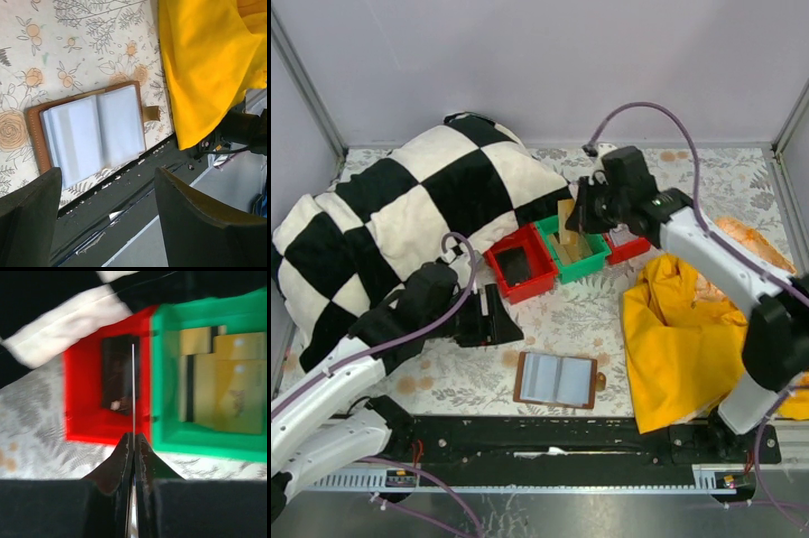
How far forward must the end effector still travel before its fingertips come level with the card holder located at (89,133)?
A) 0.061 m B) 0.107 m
B
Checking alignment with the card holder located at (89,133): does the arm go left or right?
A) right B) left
B
